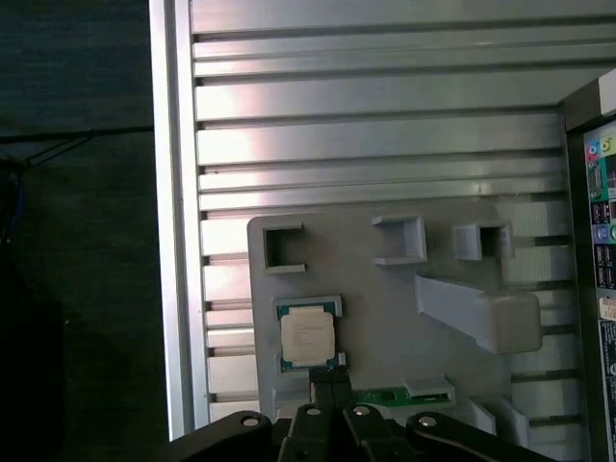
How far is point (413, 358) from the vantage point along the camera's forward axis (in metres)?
0.328

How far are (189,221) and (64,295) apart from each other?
1.066m

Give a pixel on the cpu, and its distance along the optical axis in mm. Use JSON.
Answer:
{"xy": [308, 339], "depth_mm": 311}

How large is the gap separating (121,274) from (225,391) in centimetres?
97.5

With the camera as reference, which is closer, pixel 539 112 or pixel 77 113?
pixel 539 112

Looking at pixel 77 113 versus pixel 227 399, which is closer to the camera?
pixel 227 399

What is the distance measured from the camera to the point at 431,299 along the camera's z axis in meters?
0.298

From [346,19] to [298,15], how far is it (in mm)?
44

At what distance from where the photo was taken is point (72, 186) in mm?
1184

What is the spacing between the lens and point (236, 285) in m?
0.335

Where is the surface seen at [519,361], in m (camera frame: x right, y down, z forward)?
(0.188, 0.112, 0.334)

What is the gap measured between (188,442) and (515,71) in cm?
38.6

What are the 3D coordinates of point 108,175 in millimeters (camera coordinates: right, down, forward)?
(-619, -185, 1187)

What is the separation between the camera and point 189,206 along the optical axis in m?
0.336

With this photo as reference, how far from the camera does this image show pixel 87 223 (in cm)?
117.9

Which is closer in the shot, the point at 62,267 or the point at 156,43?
the point at 156,43

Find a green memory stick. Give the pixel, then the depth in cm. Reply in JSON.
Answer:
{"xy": [399, 395], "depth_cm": 31.4}

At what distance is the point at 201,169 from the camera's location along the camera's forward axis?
340 mm

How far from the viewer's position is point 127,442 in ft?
3.777
